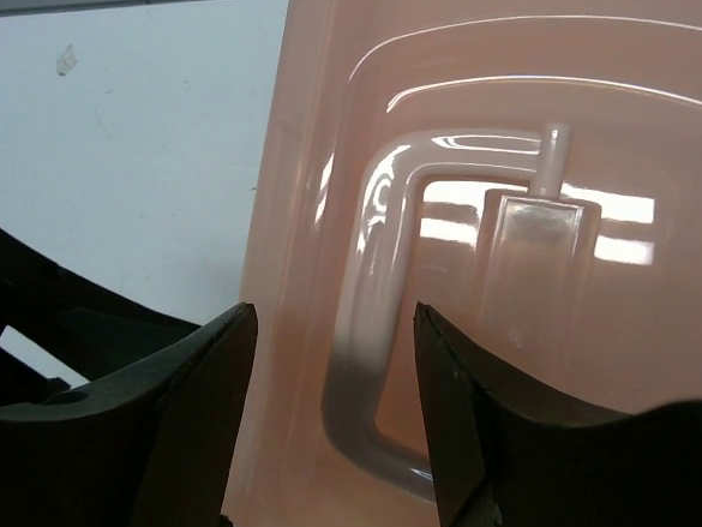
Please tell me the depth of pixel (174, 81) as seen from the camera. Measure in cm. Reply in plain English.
Pixel (174, 81) sits 43.3 cm from the camera.
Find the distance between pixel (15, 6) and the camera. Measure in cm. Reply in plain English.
The distance from the camera to pixel (15, 6) is 51.1 cm.
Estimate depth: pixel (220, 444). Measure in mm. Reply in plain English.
Pixel (220, 444) appears at a camera distance of 112 mm.
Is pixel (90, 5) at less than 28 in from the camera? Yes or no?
yes
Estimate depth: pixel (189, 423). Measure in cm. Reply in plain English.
Pixel (189, 423) has a depth from the camera of 9.2 cm.
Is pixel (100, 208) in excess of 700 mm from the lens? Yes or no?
no
